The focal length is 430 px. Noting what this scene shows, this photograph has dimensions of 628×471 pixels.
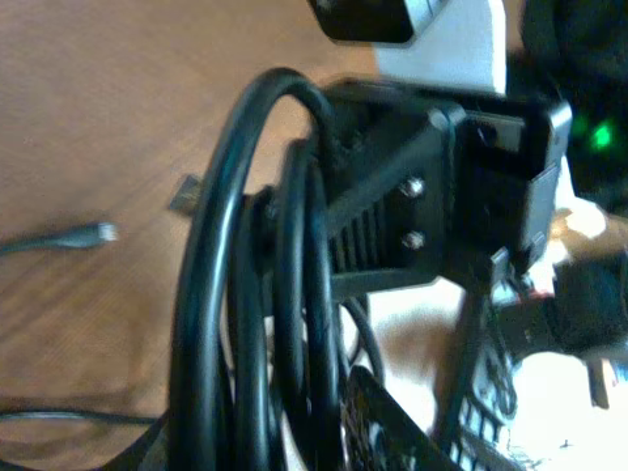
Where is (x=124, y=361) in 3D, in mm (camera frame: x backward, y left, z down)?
(-264, 120, 80)

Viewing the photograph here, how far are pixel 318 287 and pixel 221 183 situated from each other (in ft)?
0.10

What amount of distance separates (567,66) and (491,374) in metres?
0.34

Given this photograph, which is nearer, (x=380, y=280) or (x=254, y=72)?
(x=380, y=280)

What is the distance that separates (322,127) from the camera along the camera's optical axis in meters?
0.13

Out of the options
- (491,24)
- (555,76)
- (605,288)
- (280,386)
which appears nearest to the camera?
(280,386)

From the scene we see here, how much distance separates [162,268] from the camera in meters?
0.30

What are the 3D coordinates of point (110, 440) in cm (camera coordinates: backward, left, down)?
(-24.4, 12.0, 12.1)

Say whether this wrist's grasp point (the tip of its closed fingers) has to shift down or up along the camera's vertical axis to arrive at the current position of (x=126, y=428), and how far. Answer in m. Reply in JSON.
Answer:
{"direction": "down", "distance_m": 0.083}

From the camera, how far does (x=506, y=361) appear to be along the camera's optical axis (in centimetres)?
45.6

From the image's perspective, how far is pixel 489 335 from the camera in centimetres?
45.7

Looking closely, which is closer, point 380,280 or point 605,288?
point 380,280

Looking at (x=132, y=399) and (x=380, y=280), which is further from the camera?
(x=132, y=399)

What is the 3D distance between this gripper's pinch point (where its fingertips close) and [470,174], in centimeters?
9.4

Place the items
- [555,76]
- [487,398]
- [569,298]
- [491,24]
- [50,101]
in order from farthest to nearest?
1. [487,398]
2. [569,298]
3. [50,101]
4. [555,76]
5. [491,24]

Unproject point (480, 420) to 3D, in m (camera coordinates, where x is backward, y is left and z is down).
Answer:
(-0.418, -0.162, 0.181)

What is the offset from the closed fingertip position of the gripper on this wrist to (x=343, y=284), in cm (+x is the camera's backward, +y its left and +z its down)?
(-4.4, -1.4, -1.8)

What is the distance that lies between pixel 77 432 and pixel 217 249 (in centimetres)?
23.6

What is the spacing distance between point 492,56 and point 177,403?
0.13m

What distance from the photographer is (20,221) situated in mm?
256

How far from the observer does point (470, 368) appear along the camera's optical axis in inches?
17.23

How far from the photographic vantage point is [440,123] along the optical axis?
131 mm

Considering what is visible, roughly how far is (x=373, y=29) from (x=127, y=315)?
22.9 centimetres

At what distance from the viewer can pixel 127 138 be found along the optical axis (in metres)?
0.32

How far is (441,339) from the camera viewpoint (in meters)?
0.45

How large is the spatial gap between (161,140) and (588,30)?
283mm

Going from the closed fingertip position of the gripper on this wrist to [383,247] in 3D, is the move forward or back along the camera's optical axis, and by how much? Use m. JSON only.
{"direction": "forward", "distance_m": 0.055}
